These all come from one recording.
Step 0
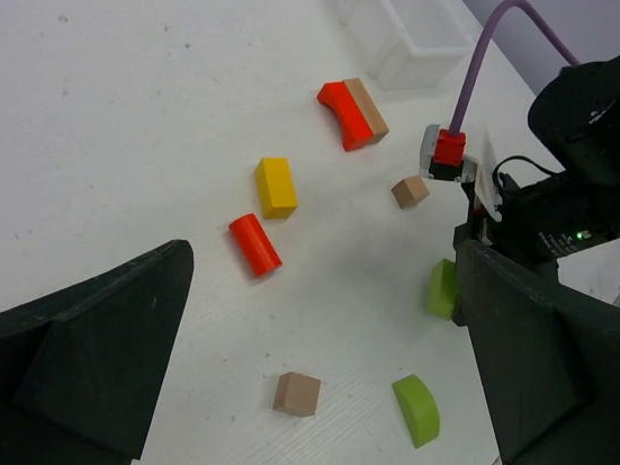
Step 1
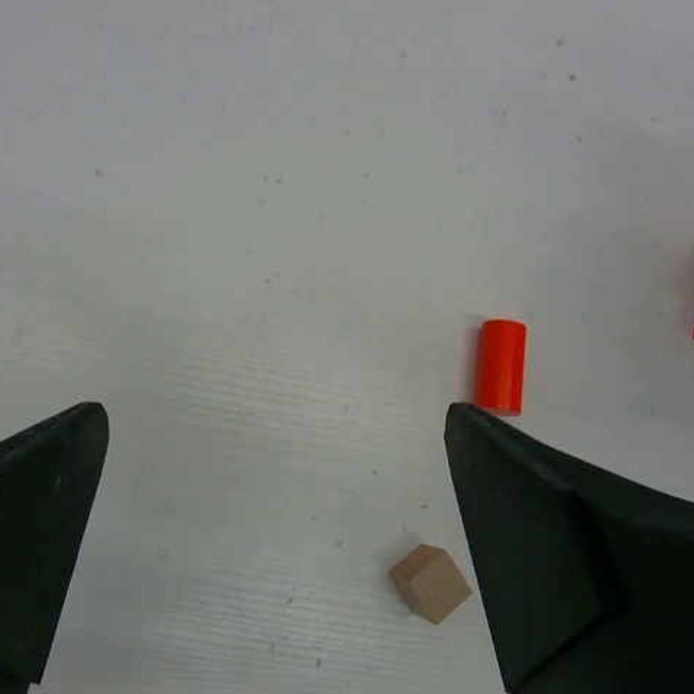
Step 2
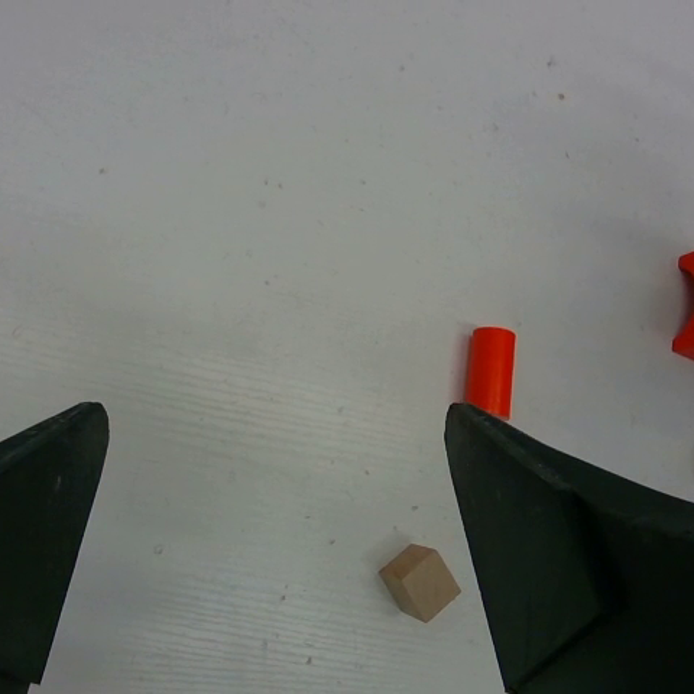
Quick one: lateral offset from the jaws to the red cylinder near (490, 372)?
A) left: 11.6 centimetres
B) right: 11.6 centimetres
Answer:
B
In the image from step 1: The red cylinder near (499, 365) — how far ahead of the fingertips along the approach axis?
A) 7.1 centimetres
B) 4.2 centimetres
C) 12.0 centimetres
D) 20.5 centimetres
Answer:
C
